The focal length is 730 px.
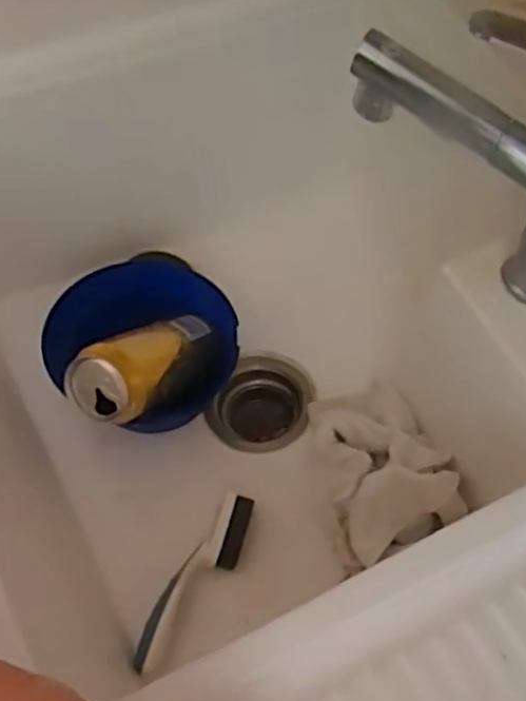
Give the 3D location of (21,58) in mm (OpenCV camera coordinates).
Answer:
(-197, -238, 685)

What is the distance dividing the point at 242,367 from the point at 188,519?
6.89 inches

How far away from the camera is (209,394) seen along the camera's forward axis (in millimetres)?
685

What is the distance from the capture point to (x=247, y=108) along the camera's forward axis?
0.733 m

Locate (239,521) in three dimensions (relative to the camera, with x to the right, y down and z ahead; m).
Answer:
(-0.021, 0.154, 0.646)

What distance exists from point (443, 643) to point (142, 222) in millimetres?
560

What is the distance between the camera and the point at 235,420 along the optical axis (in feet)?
2.667

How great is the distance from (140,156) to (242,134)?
0.334ft

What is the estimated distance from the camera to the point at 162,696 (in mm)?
392

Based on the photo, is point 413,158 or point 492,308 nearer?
point 492,308

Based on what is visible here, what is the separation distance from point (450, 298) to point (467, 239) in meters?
0.072

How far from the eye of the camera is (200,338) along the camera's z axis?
0.697 metres

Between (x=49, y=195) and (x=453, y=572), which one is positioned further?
(x=49, y=195)

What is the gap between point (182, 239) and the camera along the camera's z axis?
2.740 ft

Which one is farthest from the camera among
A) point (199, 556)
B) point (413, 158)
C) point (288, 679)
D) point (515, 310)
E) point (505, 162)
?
point (413, 158)

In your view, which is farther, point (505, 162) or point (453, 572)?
point (505, 162)

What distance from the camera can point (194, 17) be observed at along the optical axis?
2.382ft

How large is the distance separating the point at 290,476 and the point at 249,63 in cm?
37.3

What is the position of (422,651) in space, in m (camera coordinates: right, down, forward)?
(0.093, 0.178, 0.403)

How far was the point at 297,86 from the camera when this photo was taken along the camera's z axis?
716 millimetres

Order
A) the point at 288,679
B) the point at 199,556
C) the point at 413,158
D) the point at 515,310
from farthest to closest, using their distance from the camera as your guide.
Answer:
the point at 413,158
the point at 199,556
the point at 515,310
the point at 288,679

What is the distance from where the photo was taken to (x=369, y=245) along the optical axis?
840 millimetres

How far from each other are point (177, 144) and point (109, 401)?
28.9 cm
